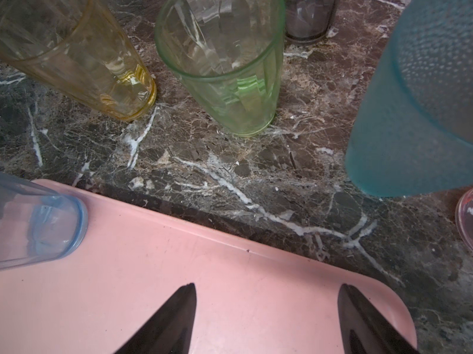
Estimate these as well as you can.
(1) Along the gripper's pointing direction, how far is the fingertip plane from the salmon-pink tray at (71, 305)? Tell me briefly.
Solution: About 2.2 inches along the axis.
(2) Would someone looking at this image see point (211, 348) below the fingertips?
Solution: Yes.
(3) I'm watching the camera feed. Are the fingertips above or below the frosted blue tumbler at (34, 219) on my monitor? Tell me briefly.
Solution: The fingertips appear below the frosted blue tumbler at (34, 219) in the shot.
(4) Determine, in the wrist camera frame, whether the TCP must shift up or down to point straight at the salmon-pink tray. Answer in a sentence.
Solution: Shift down.
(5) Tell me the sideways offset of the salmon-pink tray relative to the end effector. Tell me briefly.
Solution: Something like 6.9 inches to the left.
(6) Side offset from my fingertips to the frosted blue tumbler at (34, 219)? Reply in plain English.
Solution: 7.1 inches to the left to line up with the frosted blue tumbler at (34, 219).
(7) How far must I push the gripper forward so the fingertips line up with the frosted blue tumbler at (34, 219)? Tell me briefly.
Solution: Looks like 2.7 inches.
